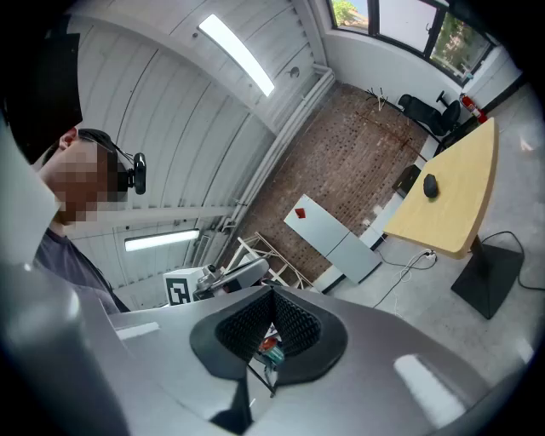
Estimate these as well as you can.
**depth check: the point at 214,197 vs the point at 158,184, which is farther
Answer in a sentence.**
The point at 214,197 is deeper.

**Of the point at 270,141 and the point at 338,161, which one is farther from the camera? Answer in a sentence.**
The point at 270,141 is deeper.

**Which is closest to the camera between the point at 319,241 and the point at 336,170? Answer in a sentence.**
That's the point at 319,241.

